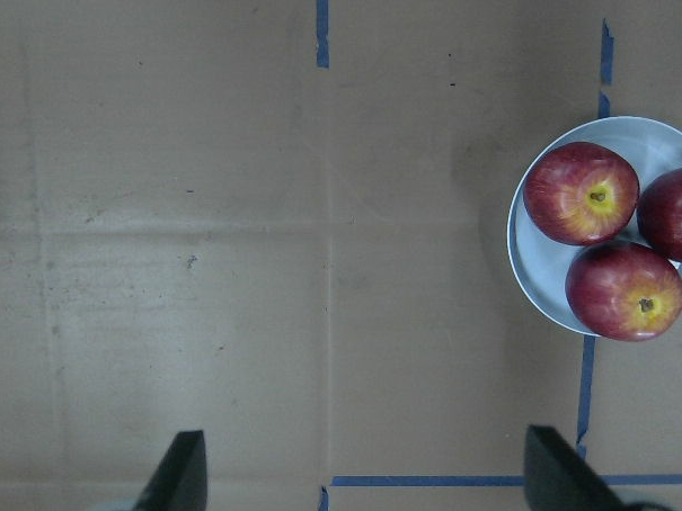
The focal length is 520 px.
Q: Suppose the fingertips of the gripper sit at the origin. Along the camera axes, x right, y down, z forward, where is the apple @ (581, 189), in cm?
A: (17.3, -10.3, 21.8)
